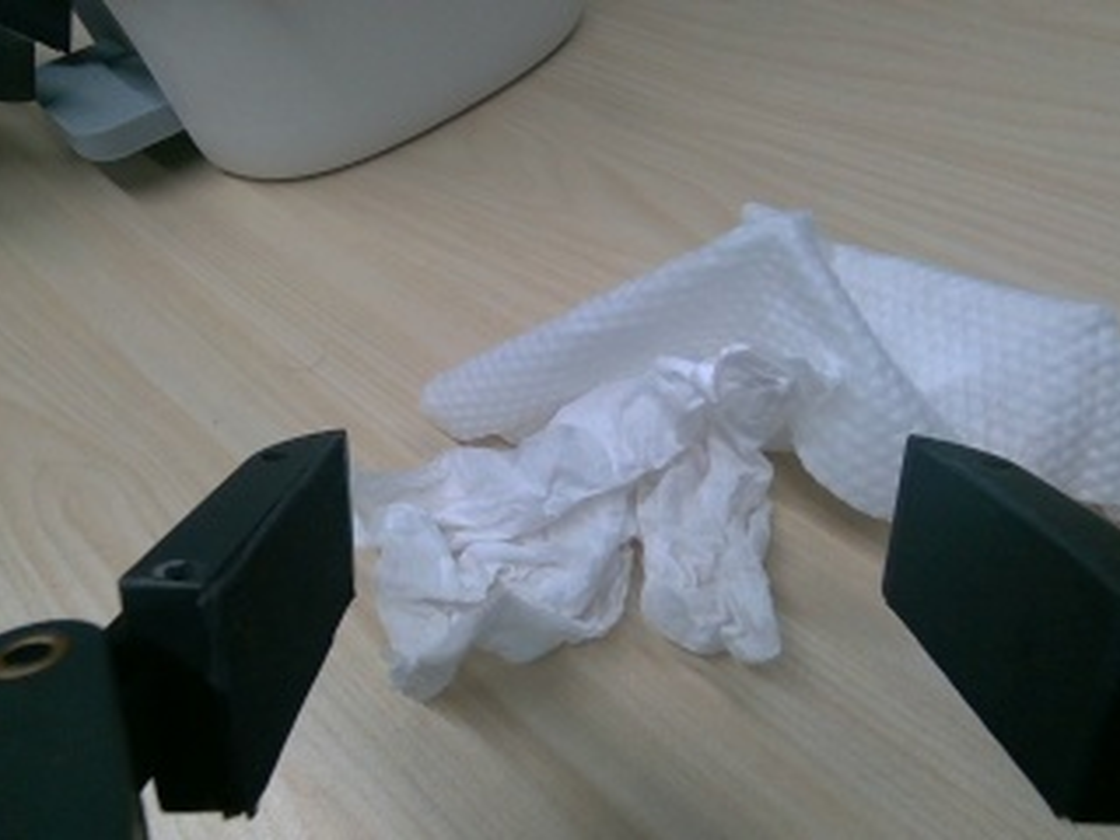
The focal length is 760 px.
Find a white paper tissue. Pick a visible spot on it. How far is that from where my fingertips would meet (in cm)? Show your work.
Where the fingertips would meet: at (605, 464), depth ~ 11.2 cm
White paper tissue: at (810, 344), depth ~ 14.5 cm
Ahead = object depth - fingertip depth = 14.5 - 11.2 = 3.3 cm
Right of the fingertips ~ 4.2 cm
Down from the fingertips ~ -2.1 cm
Straight-line distance = sqrt(ahead**2 + right**2 + down**2) = sqrt(3.3**2 + 4.2**2 + (-2.1)**2) = 5.7 cm
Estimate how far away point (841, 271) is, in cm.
18.2
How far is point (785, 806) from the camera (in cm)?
13.8
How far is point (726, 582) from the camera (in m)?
0.156
